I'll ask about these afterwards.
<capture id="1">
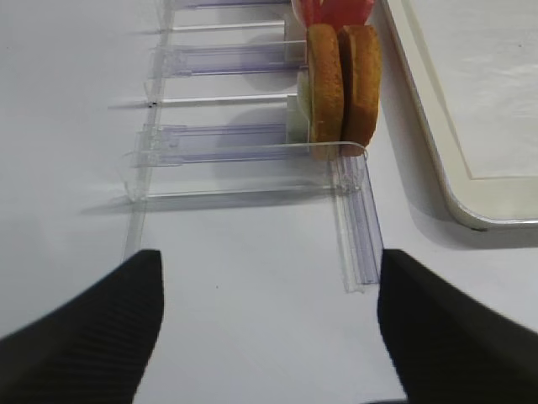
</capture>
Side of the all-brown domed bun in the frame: right.
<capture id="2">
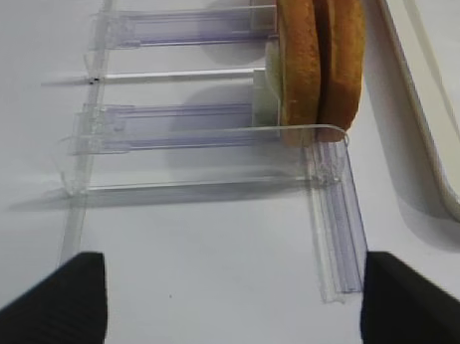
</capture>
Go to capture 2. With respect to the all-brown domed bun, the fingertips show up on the left side of the frame.
